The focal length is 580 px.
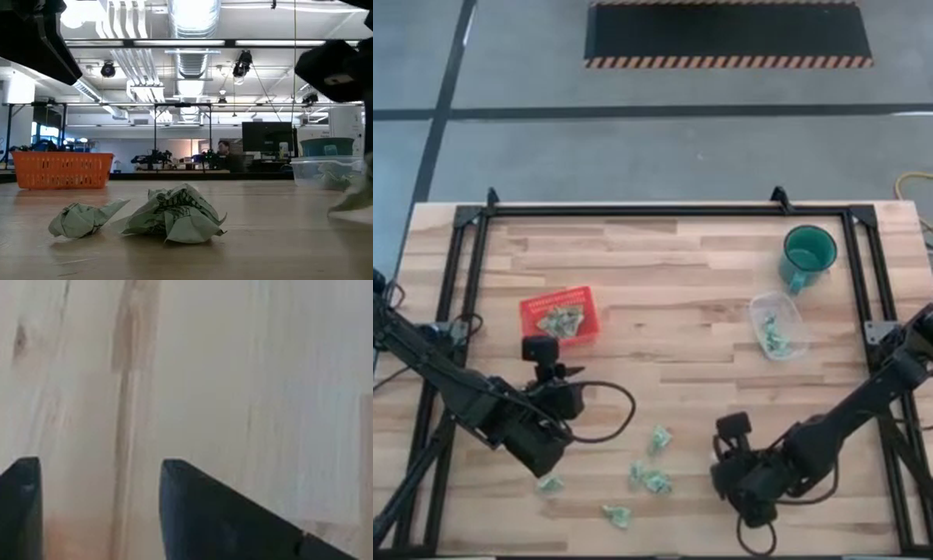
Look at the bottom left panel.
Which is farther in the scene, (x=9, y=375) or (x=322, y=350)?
(x=9, y=375)

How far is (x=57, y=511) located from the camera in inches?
10.85

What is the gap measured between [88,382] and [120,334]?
0.03 metres

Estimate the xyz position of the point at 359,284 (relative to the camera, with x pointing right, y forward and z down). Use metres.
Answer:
(0.066, 0.248, -0.054)

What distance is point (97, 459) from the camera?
10.79 inches

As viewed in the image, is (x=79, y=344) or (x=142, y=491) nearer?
(x=142, y=491)

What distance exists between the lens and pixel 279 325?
257mm

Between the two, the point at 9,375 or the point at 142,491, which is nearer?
the point at 142,491

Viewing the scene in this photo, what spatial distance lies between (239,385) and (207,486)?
163 mm

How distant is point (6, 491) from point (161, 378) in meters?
0.19

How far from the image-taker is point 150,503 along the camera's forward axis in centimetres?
25.9

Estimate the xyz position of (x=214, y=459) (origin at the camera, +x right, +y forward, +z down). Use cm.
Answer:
(1.0, 25.3, 1.6)

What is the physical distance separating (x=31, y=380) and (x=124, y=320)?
6.1cm

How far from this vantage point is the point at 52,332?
0.30 metres

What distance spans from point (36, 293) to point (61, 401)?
0.07 meters

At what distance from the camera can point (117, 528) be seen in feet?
0.86

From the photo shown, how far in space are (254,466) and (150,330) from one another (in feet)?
0.27

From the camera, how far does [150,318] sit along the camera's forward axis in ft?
0.92

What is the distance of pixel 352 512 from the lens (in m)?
0.23

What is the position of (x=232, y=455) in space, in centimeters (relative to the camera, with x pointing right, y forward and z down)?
(1.7, 25.0, 1.4)

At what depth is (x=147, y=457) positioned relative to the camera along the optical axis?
0.27 meters
